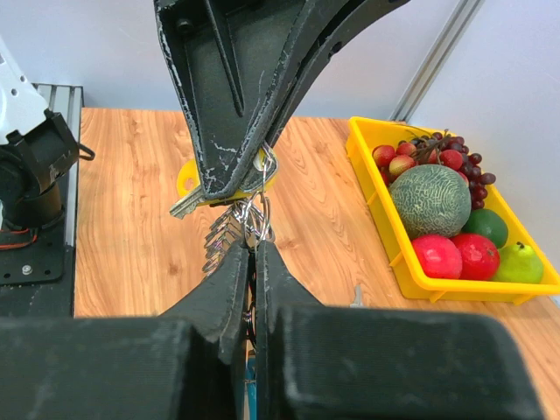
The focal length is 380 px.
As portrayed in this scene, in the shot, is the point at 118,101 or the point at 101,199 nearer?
the point at 101,199

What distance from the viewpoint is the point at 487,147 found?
2.486 feet

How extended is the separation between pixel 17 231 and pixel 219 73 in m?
0.405

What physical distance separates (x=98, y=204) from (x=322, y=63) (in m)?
0.439

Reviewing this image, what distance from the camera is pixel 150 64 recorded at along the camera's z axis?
66.7cm

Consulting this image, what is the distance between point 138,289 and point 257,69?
36.5cm

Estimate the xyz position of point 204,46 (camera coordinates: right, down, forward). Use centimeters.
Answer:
(-3.2, -6.8, 15.4)

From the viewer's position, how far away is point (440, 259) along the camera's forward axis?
52.2 centimetres

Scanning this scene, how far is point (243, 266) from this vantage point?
11.5 centimetres

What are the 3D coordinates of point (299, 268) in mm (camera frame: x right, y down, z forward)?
(27, 81, 531)

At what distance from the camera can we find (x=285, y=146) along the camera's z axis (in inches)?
28.18

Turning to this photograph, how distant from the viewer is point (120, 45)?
2.049ft

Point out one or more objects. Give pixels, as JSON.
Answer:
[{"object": "small loose key", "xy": [358, 298]}, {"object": "keyring", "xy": [239, 229]}]

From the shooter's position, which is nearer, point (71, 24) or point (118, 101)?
point (71, 24)

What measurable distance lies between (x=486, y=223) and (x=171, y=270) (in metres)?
0.503

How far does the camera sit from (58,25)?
573mm

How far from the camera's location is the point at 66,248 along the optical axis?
0.440 metres

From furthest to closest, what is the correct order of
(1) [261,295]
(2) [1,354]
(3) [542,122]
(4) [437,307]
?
(3) [542,122]
(4) [437,307]
(1) [261,295]
(2) [1,354]
